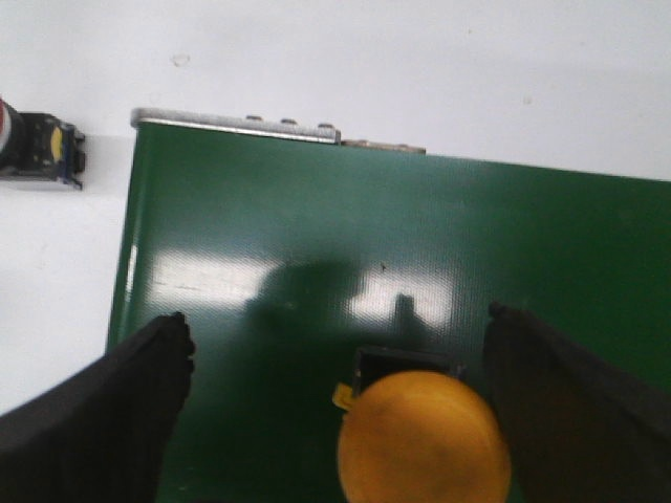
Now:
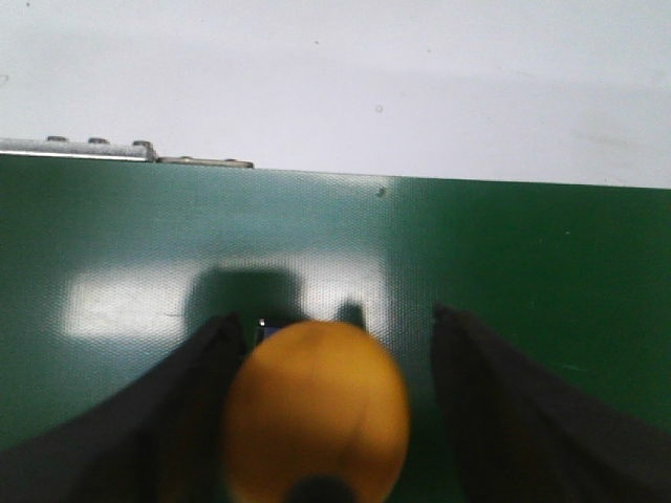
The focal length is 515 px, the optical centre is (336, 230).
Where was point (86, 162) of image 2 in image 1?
[284, 141]
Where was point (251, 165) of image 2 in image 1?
[423, 150]
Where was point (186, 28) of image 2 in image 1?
[347, 17]
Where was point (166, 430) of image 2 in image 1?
on the gripper
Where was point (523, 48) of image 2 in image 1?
out of view
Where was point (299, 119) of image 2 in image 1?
[447, 108]
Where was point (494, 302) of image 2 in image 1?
[656, 299]
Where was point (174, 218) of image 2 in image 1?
[355, 196]
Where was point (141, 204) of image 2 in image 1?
[327, 182]
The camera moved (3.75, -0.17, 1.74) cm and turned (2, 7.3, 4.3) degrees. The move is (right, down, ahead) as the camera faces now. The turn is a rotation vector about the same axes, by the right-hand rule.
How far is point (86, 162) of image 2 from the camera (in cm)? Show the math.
In image 1: (284, 141)
Lens distortion: small
With the camera's turn undone = (284, 141) rotated by (-2, -7.3, -4.3) degrees = (211, 164)
Disparity in x = 211 - 86 = 125 px
Pixels from centre = 211 - 336 = -125 px
Depth = (focal length * move right - pixels from centre * move ahead) / disparity = (515 * 3.75 - (-125) * 1.74) / 125 = (1931.25 - (-217.5)) / 125 = 2148.75 / 125 = 17.2 cm
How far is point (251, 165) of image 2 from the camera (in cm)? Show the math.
In image 1: (423, 150)
Lens distortion: small
With the camera's turn undone = (423, 150) rotated by (-2, -7.3, -4.3) degrees = (351, 165)
Disparity in x = 351 - 251 = 100 px
Pixels from centre = 351 - 336 = 15 px
Depth = (focal length * move right - pixels from centre * move ahead) / disparity = (515 * 3.75 - 15 * 1.74) / 100 = (1931.25 - 26.1) / 100 = 1905.15 / 100 = 19.1 cm
